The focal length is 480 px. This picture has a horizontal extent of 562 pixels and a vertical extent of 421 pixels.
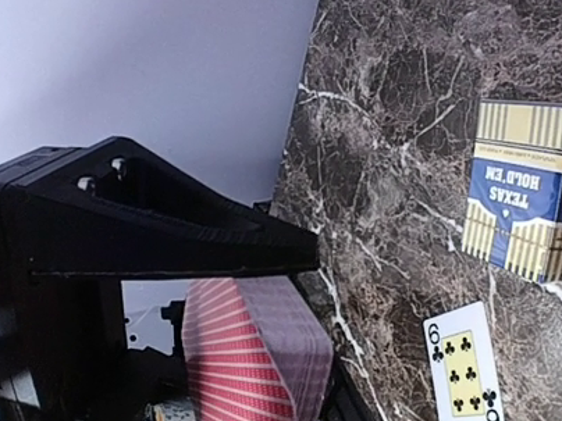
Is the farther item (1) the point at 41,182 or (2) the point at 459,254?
(2) the point at 459,254

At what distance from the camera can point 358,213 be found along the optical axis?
1.369 feet

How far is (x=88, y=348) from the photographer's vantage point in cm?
15.2

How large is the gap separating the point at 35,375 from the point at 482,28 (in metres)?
0.303

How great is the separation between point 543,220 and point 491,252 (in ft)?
0.132

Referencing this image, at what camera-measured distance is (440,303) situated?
0.311m

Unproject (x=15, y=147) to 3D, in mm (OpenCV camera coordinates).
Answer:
(-322, -77, 516)

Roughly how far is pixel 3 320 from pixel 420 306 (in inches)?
11.27

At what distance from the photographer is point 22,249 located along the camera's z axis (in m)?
0.102

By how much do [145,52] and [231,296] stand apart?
1.552 feet

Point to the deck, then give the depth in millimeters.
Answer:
(260, 370), 98 millimeters

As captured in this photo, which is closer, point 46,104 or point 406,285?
point 406,285

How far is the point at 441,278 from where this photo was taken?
0.312 metres

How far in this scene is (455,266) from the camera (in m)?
0.299

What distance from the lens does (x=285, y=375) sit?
0.305 feet

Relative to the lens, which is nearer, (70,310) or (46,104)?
(70,310)

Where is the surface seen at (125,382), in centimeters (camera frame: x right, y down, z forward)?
(-5.9, 6.5, 16.7)

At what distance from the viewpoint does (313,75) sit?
1.670ft
